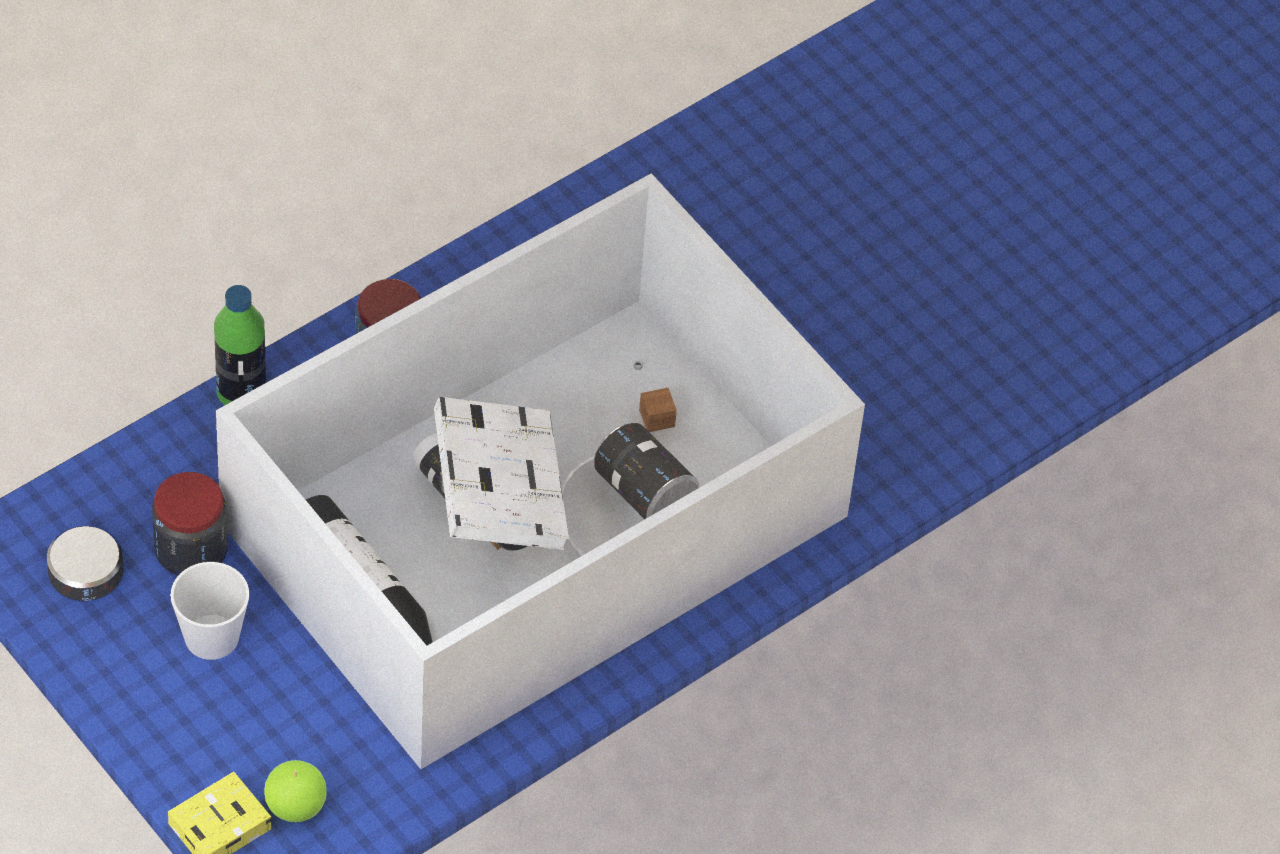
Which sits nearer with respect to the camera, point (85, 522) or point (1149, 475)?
point (85, 522)

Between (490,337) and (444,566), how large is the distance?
0.28m

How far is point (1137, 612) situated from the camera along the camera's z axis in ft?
19.35

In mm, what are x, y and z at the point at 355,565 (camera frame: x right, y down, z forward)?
(-307, 150, 4877)

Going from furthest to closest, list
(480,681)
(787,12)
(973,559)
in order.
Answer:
(787,12) > (973,559) > (480,681)

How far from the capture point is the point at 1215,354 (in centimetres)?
615.3

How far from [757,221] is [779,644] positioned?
2.130 ft

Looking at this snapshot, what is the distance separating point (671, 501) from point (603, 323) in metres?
0.35

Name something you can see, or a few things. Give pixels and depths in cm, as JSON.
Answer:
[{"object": "can", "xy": [642, 469], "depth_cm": 509.2}, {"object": "box", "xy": [220, 818], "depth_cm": 490.5}]

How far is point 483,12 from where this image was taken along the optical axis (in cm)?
644.6

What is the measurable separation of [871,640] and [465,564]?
2.856ft

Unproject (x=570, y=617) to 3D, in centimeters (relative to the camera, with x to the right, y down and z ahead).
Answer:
(-7.6, 20.9, 495.5)

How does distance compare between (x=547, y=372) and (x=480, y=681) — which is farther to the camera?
(x=547, y=372)

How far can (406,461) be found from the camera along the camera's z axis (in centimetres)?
522.7

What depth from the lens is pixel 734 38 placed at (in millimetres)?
6441

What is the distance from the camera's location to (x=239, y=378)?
5211mm

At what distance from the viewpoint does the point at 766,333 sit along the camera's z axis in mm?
5132

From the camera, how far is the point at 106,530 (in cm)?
515.3
